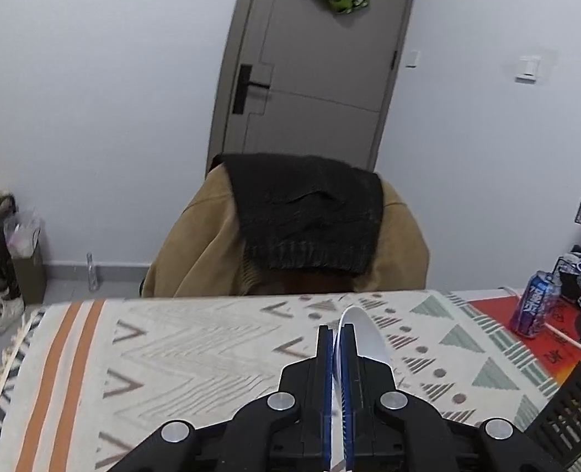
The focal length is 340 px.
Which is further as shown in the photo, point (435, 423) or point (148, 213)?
point (148, 213)

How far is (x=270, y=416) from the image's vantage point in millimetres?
73

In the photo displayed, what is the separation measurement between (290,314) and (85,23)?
153.1 centimetres

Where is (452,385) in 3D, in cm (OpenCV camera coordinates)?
(19.4, 18.4, 35.1)

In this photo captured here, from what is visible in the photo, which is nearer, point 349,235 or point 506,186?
point 349,235

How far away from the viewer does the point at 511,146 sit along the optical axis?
3.154 feet

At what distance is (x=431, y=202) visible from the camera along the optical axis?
4.493 feet

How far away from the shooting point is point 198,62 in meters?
1.337

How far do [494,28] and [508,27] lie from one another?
0.076 meters

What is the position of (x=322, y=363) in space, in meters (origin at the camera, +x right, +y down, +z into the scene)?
(0.009, 0.039, 0.099)

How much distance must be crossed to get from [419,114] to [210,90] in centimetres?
97.1

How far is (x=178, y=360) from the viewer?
1.115 ft

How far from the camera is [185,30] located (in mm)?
1248

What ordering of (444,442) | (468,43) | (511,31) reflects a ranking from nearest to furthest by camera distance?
1. (444,442)
2. (511,31)
3. (468,43)

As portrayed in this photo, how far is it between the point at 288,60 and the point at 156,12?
2.201 ft

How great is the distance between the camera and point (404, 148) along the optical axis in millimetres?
1568

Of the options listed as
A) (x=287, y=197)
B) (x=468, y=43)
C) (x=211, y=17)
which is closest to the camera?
(x=287, y=197)

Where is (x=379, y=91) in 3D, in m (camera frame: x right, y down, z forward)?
(0.451, -0.773, 1.640)

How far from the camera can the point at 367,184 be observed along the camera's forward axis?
2.138 ft

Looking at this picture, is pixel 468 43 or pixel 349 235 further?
pixel 468 43

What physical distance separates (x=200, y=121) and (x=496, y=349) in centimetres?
144.6

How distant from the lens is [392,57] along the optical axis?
156.7 centimetres

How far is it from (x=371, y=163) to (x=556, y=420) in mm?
1707
